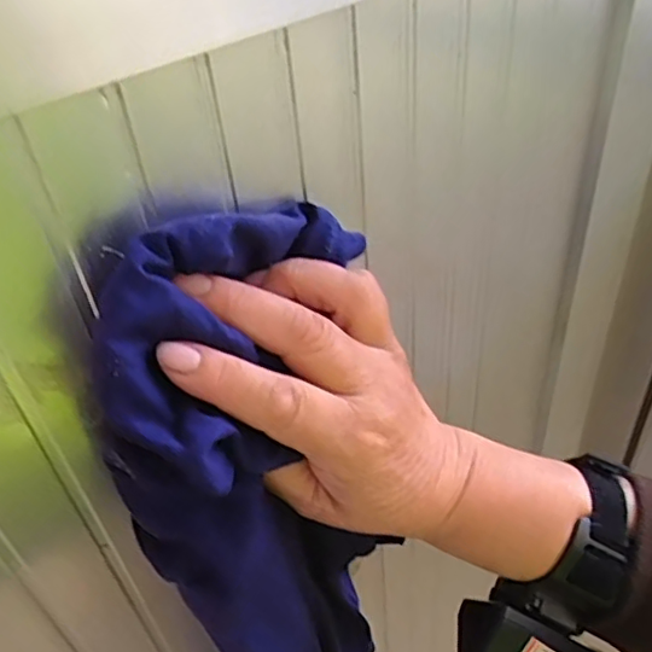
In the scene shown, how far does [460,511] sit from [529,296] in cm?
19.5

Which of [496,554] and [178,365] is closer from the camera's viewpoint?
[178,365]

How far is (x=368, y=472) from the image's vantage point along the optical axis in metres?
0.25

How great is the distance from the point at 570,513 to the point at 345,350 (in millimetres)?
133

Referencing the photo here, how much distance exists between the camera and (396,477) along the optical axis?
10.17 inches

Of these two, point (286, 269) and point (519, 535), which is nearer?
point (286, 269)

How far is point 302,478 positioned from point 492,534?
9.1 centimetres

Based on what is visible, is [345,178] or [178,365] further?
[345,178]

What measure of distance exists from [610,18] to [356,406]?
263 mm

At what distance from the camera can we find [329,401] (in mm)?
237

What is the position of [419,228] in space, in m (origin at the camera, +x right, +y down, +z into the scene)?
(0.046, -0.047, 0.334)

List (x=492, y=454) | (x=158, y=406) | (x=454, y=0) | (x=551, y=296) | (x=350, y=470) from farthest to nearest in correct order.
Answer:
(x=551, y=296), (x=492, y=454), (x=454, y=0), (x=350, y=470), (x=158, y=406)

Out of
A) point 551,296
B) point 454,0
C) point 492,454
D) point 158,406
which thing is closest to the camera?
point 158,406

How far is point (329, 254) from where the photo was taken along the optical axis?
258 millimetres

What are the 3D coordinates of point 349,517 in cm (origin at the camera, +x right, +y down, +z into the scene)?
(0.9, 7.6, 26.3)

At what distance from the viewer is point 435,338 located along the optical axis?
386 mm

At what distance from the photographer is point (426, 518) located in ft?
0.91

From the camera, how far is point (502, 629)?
29.0 cm

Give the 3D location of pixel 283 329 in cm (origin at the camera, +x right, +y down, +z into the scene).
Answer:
(-1.5, 0.1, 23.3)

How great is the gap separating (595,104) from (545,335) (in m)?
0.16

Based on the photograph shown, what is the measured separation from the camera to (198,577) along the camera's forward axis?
10.10 inches

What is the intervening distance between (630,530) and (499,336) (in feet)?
0.57

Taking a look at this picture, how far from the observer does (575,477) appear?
0.999 ft
